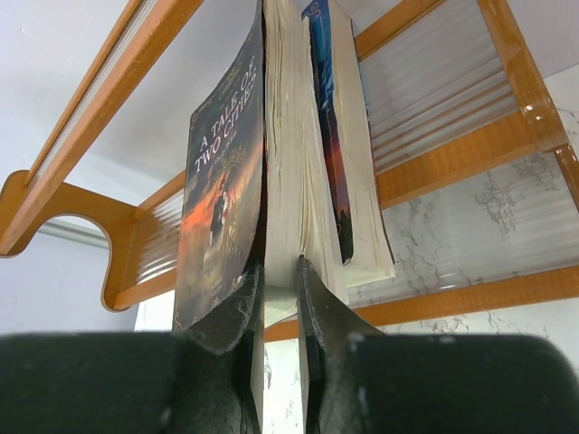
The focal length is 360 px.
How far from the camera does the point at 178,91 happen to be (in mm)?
374

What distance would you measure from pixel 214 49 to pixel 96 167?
0.993 ft

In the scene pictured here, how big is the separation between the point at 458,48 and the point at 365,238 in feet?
0.403

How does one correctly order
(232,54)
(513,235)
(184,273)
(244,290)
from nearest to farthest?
(244,290) < (184,273) < (513,235) < (232,54)

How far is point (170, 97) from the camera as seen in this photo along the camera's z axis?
15.01 inches

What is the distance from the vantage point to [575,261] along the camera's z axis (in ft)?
0.832

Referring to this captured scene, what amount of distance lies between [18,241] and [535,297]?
1.648 feet

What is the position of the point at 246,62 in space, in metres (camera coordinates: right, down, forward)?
(-0.025, -0.095, 0.216)

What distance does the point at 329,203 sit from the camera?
16.1 cm

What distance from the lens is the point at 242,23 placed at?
0.298 metres

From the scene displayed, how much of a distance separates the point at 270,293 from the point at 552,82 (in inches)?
13.03

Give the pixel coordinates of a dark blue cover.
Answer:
(327, 136)

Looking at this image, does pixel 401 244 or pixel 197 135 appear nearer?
pixel 197 135

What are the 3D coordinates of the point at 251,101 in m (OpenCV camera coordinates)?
(-0.019, -0.062, 0.189)

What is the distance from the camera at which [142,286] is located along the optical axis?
413 millimetres

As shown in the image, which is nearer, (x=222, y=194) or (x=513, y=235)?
(x=222, y=194)

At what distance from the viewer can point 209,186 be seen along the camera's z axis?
23.8 centimetres

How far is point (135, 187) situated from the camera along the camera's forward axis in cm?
57.6
